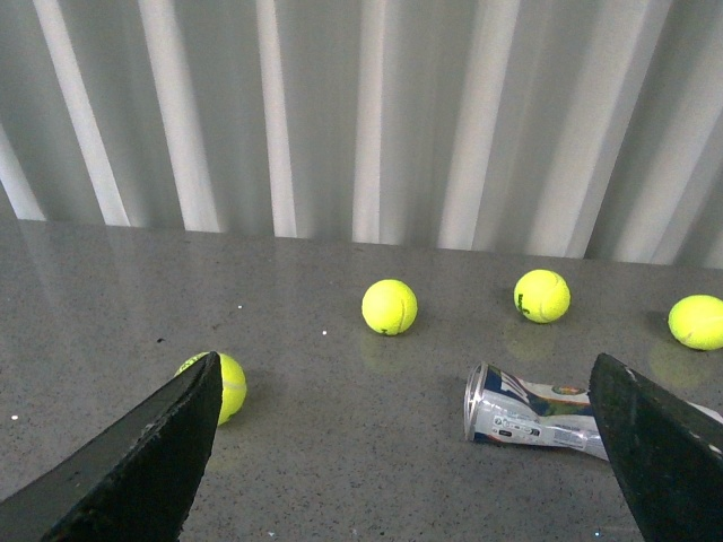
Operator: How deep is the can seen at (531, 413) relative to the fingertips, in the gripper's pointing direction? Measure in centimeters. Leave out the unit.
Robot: 19.9
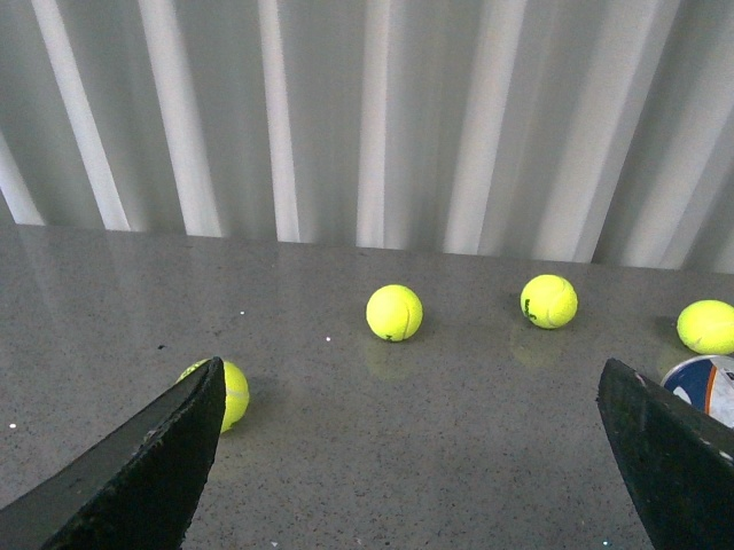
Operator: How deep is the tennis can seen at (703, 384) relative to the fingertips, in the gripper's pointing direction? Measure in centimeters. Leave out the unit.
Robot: 19.8
